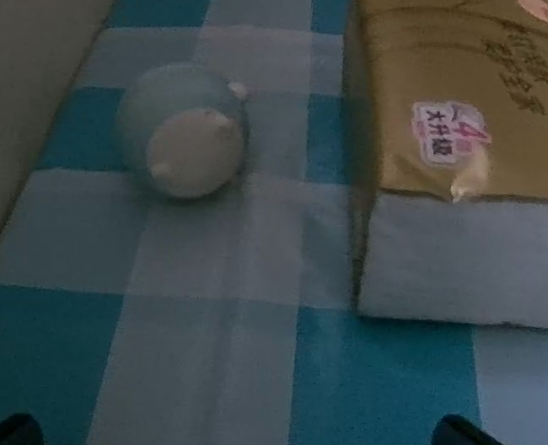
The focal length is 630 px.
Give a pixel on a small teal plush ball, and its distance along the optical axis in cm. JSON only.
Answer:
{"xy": [181, 139], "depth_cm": 19.9}

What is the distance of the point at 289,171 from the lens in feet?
0.786

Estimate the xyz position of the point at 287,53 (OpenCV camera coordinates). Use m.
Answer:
(0.007, -0.083, 0.299)

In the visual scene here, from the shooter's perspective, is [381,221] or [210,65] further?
[210,65]

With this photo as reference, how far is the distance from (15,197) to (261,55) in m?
0.136

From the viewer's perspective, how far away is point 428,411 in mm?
172

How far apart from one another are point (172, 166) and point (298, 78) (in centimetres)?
10.4

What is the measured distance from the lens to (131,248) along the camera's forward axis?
0.696 ft

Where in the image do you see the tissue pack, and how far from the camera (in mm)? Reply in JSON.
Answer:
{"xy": [488, 95], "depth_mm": 172}

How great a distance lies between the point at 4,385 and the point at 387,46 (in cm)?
15.8

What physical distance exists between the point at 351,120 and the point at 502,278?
8.5cm

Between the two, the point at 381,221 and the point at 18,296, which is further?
the point at 18,296

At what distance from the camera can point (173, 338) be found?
0.188m

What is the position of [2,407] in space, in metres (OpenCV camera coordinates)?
(-0.081, 0.054, 0.168)

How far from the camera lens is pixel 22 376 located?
17.6 centimetres

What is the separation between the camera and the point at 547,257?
164mm

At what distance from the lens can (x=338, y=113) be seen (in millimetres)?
267

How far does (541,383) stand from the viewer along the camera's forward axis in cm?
17.8

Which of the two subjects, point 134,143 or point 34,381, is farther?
point 134,143
